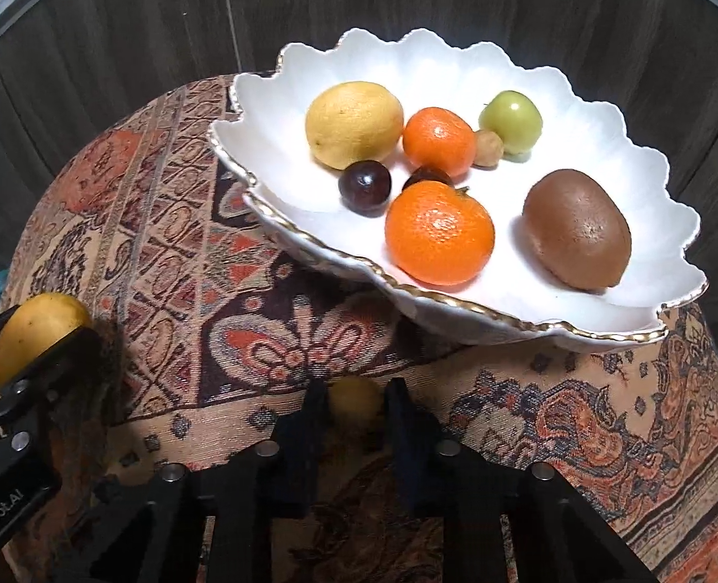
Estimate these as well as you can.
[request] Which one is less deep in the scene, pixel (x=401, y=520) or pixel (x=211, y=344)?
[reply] Pixel (x=401, y=520) is closer.
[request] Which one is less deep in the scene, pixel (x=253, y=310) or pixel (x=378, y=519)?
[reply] Pixel (x=378, y=519) is closer.
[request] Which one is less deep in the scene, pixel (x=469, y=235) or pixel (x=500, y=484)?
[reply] Pixel (x=500, y=484) is closer.
